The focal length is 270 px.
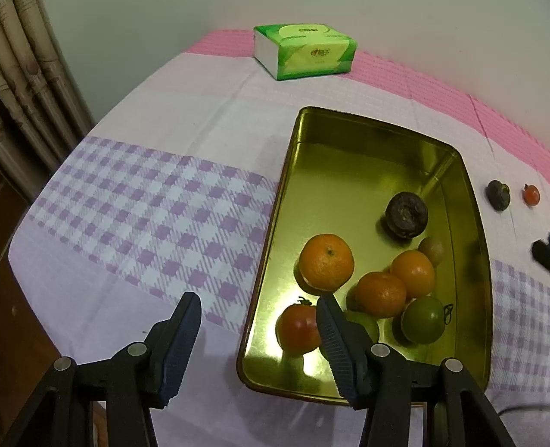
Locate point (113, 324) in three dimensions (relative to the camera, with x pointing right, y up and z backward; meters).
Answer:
(-0.126, -0.080, -0.169)

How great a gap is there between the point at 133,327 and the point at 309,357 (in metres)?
0.133

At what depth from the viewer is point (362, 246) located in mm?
215

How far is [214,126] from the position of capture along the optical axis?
0.284 meters

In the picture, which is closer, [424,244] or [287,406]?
[287,406]

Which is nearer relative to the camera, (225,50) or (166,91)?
(166,91)

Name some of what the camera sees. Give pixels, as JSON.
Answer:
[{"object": "green fruit", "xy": [364, 323]}]

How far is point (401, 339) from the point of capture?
0.176 metres

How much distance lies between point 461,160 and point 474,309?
14.5cm

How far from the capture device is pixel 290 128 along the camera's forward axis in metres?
0.287

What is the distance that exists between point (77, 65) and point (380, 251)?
3.522ft

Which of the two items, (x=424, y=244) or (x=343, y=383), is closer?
(x=343, y=383)

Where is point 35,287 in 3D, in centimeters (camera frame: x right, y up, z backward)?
(-23.3, -6.2, -17.3)

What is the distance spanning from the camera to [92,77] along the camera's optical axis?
0.669 m

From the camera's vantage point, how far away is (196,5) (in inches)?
16.73

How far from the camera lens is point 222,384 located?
155 mm

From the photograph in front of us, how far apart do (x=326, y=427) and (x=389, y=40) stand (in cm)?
58.6

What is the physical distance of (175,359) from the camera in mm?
76
